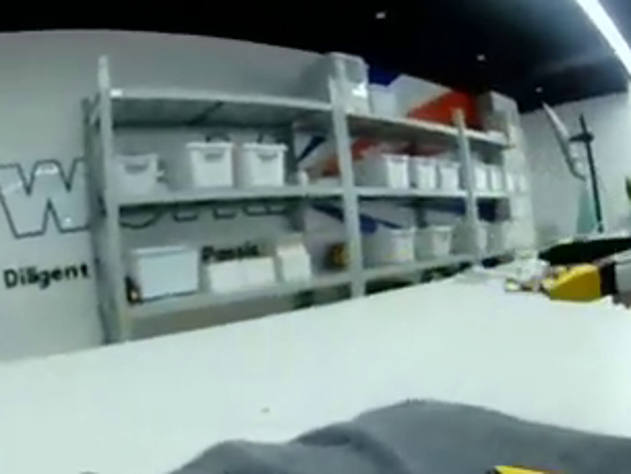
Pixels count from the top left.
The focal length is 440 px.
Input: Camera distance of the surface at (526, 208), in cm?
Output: 495.1 cm
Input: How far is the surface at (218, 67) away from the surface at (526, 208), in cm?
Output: 387.8 cm
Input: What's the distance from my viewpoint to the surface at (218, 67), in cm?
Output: 312.0 cm
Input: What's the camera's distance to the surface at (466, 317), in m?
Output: 0.939 m
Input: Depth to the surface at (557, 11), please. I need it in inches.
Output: 127.5 in
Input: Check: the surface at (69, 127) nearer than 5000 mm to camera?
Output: Yes
